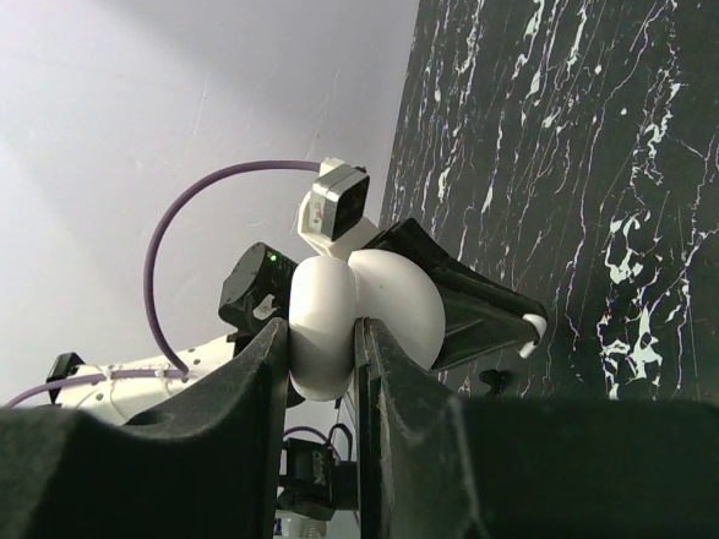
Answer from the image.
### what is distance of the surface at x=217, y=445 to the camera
about 5.6 cm

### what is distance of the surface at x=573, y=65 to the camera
about 36.3 cm

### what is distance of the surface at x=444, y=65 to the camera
about 63.5 cm

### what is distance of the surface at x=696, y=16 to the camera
about 26.3 cm

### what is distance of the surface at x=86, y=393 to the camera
about 44.1 cm

